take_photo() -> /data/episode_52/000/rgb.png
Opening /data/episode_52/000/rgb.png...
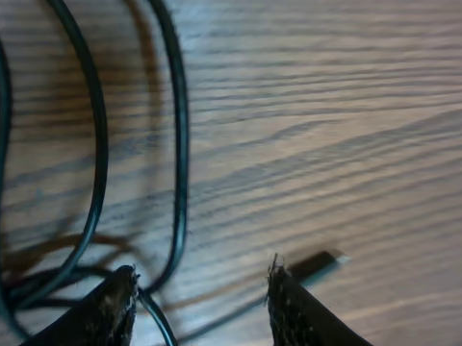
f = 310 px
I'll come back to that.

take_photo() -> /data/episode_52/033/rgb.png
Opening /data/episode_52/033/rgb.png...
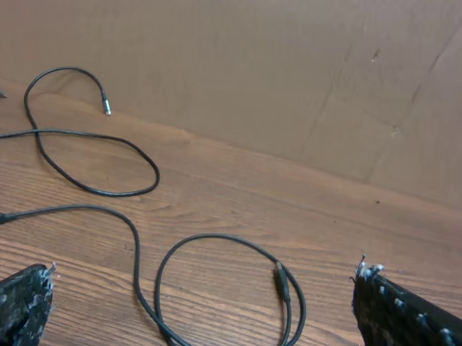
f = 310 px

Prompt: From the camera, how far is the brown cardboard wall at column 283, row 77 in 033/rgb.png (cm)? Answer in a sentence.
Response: In camera coordinates, the brown cardboard wall at column 283, row 77 in 033/rgb.png has a depth of 57 cm.

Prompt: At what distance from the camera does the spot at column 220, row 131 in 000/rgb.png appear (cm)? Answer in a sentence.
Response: Measured from the camera, the spot at column 220, row 131 in 000/rgb.png is 13 cm away.

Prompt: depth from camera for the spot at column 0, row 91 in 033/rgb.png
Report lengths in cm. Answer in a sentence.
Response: The distance from the camera to the spot at column 0, row 91 in 033/rgb.png is 53 cm.

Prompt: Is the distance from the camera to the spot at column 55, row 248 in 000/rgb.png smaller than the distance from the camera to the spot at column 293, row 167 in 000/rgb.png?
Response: yes

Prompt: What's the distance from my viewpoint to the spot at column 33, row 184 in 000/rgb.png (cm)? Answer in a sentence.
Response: The spot at column 33, row 184 in 000/rgb.png sits 11 cm from the camera.

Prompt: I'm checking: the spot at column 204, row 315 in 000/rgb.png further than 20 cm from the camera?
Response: no

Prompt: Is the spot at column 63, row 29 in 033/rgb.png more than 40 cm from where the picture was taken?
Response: yes

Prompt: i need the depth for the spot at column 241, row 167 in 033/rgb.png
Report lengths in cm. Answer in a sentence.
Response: The depth of the spot at column 241, row 167 in 033/rgb.png is 56 cm.

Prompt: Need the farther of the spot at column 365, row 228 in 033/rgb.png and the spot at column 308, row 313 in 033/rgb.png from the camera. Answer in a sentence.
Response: Of the pair the spot at column 365, row 228 in 033/rgb.png and the spot at column 308, row 313 in 033/rgb.png, the one farther out is the spot at column 365, row 228 in 033/rgb.png.

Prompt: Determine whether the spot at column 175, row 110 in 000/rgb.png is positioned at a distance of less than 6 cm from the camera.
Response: no

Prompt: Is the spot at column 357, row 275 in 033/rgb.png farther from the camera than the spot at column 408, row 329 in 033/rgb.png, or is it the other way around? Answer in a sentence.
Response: Between the spot at column 357, row 275 in 033/rgb.png and the spot at column 408, row 329 in 033/rgb.png, the more distant from the lens is the spot at column 357, row 275 in 033/rgb.png.

